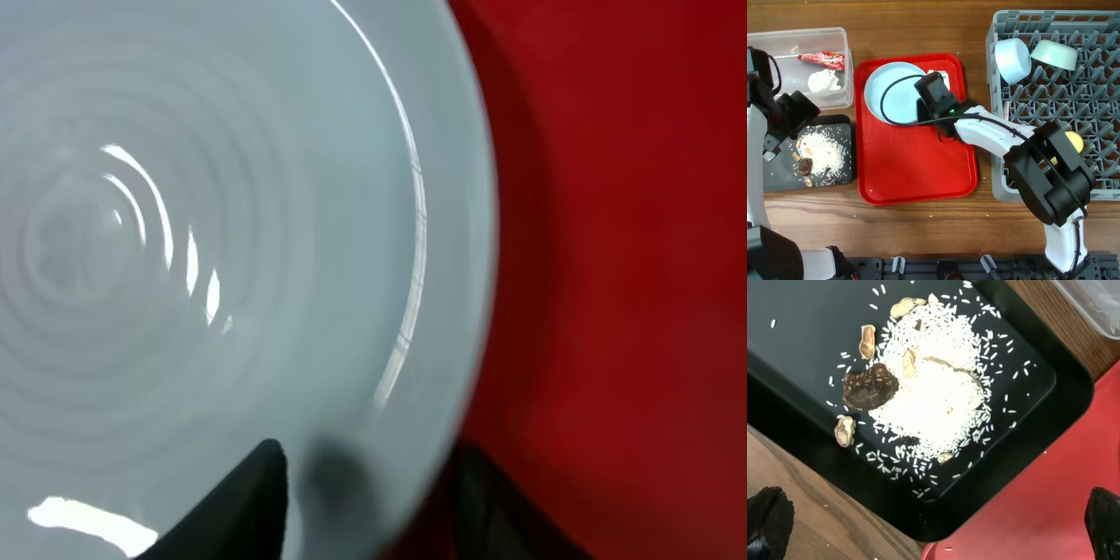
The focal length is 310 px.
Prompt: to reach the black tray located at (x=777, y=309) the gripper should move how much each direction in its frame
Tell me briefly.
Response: Should be 119 mm to the left, 30 mm up and 161 mm forward.

